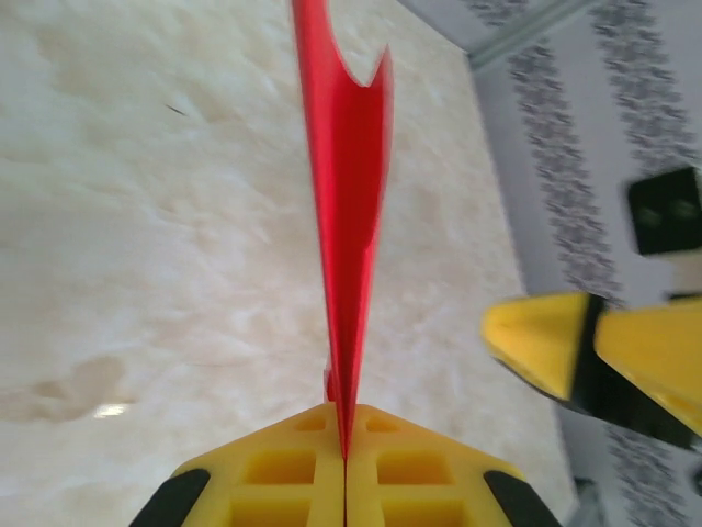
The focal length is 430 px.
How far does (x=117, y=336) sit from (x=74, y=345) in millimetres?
20

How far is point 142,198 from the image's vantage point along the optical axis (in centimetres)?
24.8

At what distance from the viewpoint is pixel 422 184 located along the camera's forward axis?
1.605ft

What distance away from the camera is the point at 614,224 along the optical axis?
600mm

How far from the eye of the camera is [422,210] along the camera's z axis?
0.475 m

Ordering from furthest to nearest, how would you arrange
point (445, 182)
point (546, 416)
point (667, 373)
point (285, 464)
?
point (546, 416) → point (445, 182) → point (667, 373) → point (285, 464)

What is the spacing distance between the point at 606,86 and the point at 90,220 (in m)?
0.671

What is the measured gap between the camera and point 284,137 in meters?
0.346

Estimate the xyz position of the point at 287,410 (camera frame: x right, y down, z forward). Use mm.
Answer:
(-37, 95, 286)

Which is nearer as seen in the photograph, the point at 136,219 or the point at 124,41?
the point at 136,219

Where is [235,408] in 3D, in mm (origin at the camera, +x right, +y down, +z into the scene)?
(-65, 85, 259)

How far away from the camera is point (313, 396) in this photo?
30.4 centimetres

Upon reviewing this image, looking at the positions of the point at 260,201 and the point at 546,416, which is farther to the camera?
the point at 546,416

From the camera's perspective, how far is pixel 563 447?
0.606m

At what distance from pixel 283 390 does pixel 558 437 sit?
1.606 feet

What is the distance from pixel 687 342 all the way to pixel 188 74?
1.003 feet

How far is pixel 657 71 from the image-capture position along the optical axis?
22.16 inches

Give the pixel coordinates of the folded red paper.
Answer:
(349, 220)
